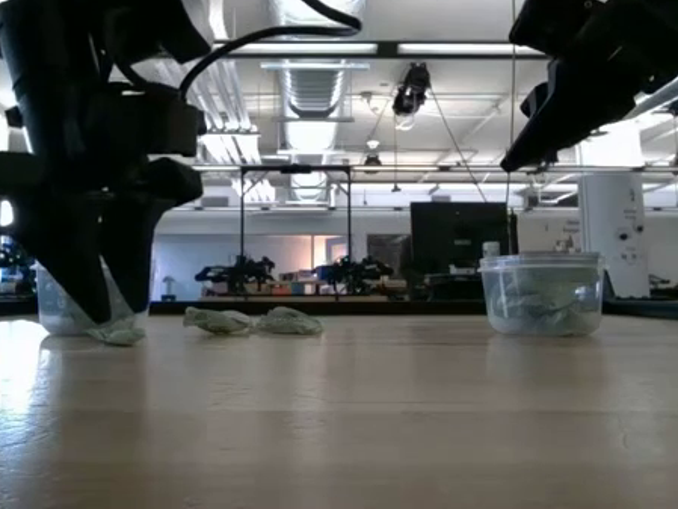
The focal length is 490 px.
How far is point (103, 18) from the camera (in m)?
0.296
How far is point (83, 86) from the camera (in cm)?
30.2
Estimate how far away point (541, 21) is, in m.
0.373
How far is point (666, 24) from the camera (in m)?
0.288
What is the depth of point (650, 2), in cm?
35.4
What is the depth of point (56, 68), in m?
0.301
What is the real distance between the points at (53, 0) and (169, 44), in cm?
7.5
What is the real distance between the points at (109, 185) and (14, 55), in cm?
9.6
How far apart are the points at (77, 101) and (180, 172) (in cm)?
9.5
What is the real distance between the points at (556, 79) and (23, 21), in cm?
35.8
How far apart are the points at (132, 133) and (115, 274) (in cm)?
10.7
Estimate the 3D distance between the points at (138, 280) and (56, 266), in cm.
5.2
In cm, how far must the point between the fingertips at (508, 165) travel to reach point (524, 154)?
1.9
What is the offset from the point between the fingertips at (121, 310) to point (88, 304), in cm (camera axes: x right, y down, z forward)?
-1.4, -0.6, -1.7
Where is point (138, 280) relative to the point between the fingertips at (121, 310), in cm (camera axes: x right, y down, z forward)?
0.6, -1.8, 1.3
